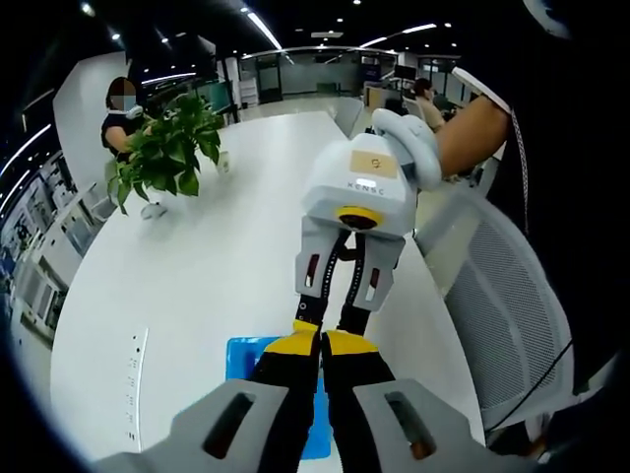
Along the camera's viewing axis, the spot at pixel column 207, row 248 is 43.2 cm out.
The camera is separated from the spot at pixel column 211, row 133 by 44.2 cm.
By my estimate, the spot at pixel column 183, row 349 is 26.3 cm from the camera.
